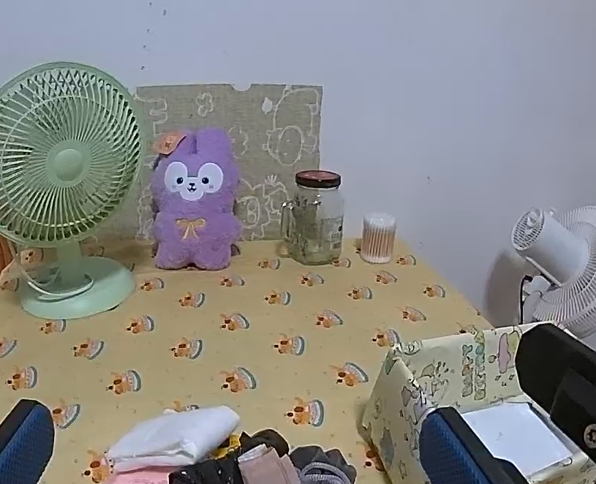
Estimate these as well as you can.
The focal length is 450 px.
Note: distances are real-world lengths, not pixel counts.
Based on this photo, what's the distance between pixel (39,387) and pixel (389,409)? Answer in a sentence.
In the real scene, pixel (39,387) and pixel (389,409) are separated by 348 millimeters, point to point.
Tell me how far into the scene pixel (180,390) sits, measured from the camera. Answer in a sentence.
Seen from the camera, pixel (180,390) lies at a depth of 422 millimeters.
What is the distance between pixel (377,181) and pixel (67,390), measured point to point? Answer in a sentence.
In the real scene, pixel (377,181) and pixel (67,390) are separated by 644 millimeters, point to point.
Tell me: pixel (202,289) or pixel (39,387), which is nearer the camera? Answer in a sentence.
Of pixel (39,387) and pixel (202,289), the one nearer the lens is pixel (39,387).
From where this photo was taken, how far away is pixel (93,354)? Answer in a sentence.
Seen from the camera, pixel (93,354) lies at a depth of 462 millimeters.
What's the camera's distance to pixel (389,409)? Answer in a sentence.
The camera is separated from pixel (389,409) by 323 millimeters.
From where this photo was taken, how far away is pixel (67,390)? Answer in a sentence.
Pixel (67,390) is at a depth of 399 millimeters.
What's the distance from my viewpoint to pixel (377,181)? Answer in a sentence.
From the viewpoint of this photo, pixel (377,181) is 841 millimeters away.
